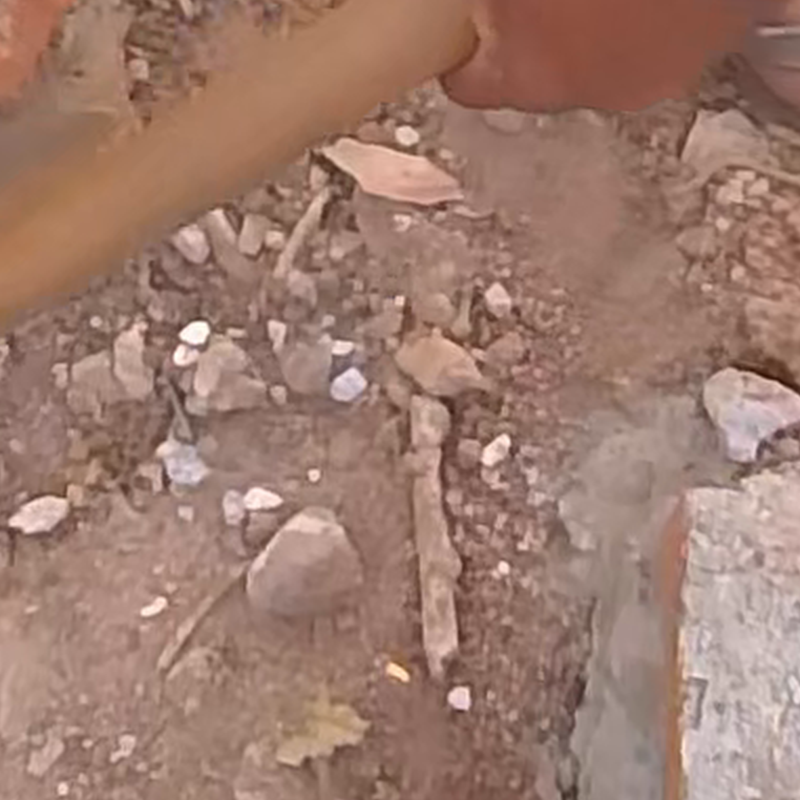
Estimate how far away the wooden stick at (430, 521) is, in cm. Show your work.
Edge pixels: (423, 395), (444, 676)
Real span ≈ 14.6 cm
Span in pixels = √((444 − 423)² + (676 − 395)²) = 282 px
Focal length ≈ 1330 px
Distance = focal length × real span ÷ span in pixels = 1330 × 14.6 ÷ 282 = 68.9 cm
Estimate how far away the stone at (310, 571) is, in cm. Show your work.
Edge pixels: (246, 573), (361, 573)
Real span ≈ 6.1 cm
Span in pixels = 361 − 246 = 115 px
Distance = focal length × real span ÷ span in pixels = 1330 × 6.1 ÷ 115 = 70.5 cm
